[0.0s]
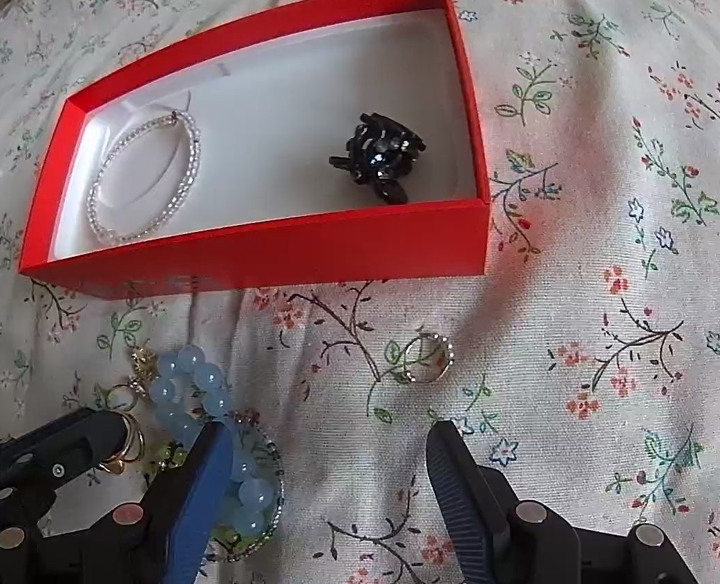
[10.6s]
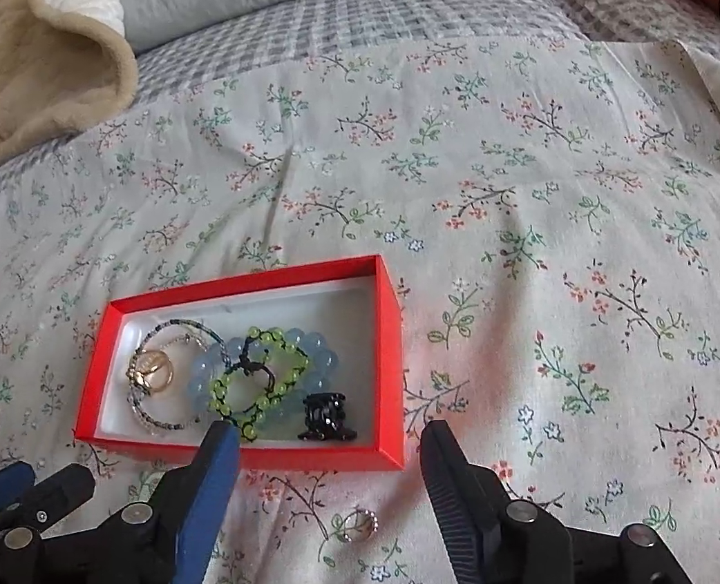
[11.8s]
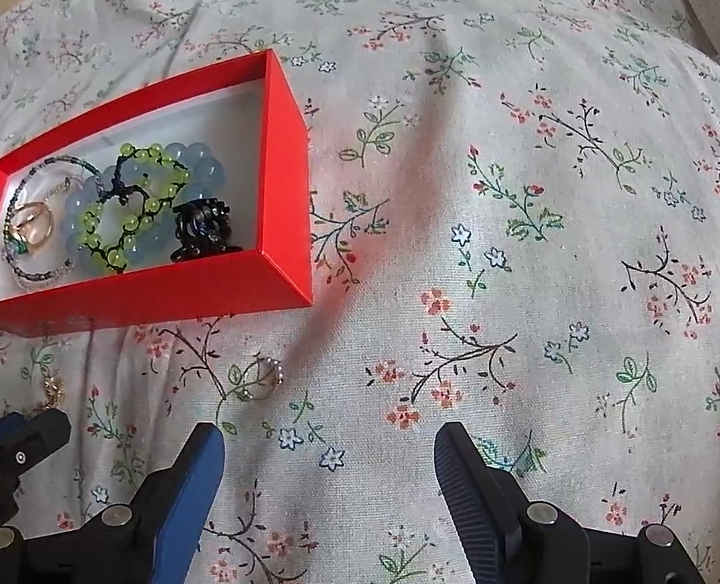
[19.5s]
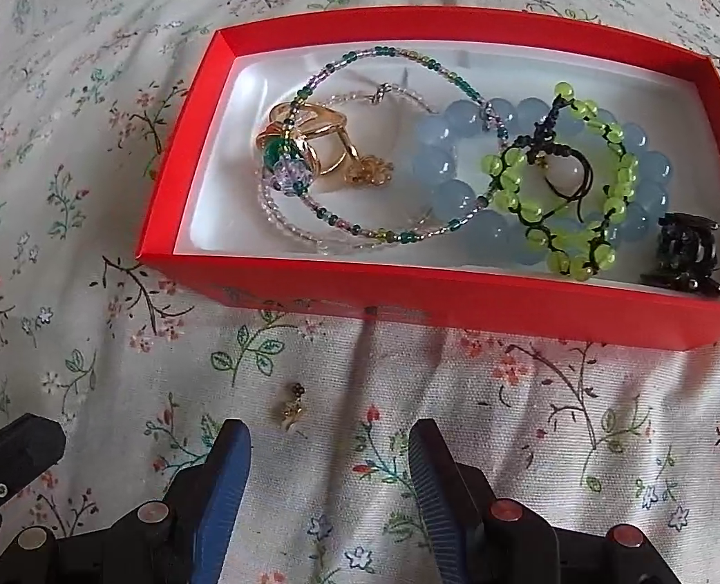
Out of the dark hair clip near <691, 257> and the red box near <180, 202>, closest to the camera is the dark hair clip.
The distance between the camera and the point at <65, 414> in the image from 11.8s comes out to 0.165m.
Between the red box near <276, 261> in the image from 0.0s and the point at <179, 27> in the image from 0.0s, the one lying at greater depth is the point at <179, 27> in the image from 0.0s.
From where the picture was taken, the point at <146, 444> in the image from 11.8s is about 0.161m away.
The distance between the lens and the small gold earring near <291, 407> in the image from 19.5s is 0.143m.
